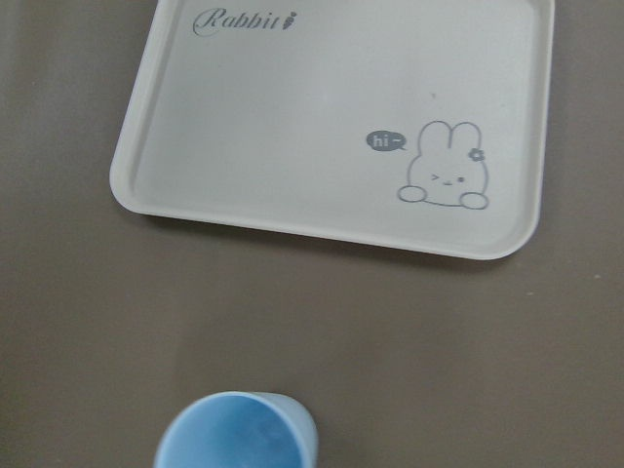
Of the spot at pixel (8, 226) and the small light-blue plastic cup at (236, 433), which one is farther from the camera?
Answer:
My answer is the spot at pixel (8, 226).
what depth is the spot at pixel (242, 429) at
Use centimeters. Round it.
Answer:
Around 30 cm.
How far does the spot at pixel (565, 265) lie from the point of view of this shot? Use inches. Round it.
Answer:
The camera is 12 in from the spot at pixel (565, 265).
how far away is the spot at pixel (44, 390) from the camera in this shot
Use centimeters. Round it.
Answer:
About 34 cm from the camera.
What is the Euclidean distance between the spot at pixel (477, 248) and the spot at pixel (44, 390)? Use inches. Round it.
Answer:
Estimated: 13 in.
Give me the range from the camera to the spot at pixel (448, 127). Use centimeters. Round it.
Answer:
About 33 cm from the camera.
